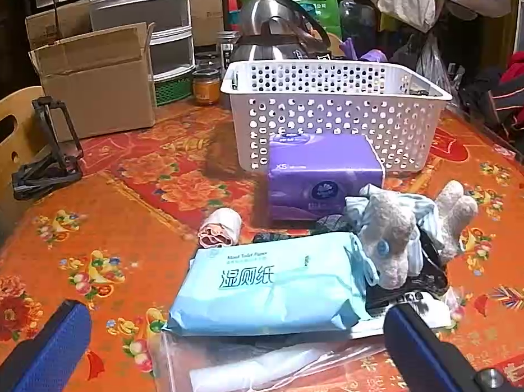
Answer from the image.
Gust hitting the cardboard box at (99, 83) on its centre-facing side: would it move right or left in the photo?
Left.
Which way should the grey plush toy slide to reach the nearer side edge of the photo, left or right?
Right.
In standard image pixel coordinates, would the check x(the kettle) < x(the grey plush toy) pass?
Yes.
